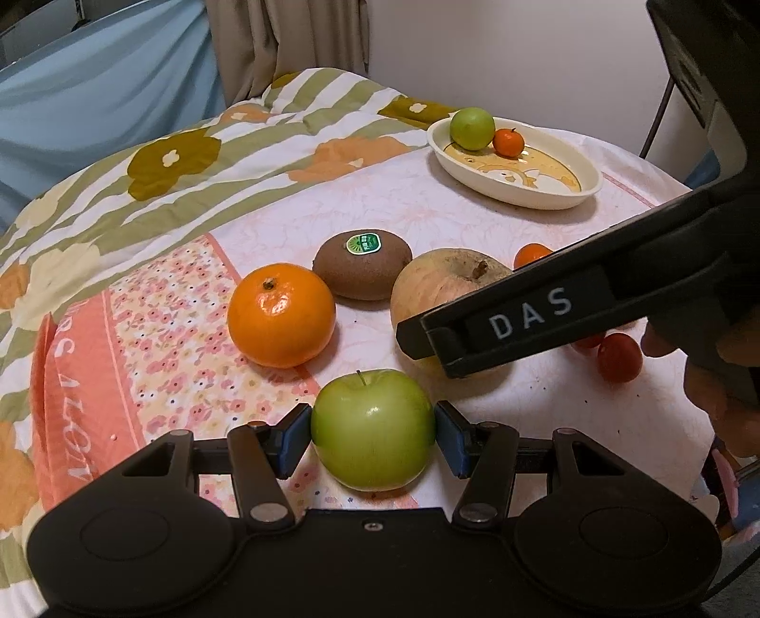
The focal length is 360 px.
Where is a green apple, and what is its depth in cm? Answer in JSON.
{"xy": [373, 421], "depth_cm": 12.7}
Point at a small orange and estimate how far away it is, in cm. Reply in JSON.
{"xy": [280, 314], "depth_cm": 17.5}
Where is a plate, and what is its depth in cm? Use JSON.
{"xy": [552, 177], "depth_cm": 34.2}
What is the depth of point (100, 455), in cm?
15.7
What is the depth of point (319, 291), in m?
0.192
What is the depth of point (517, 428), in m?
0.179
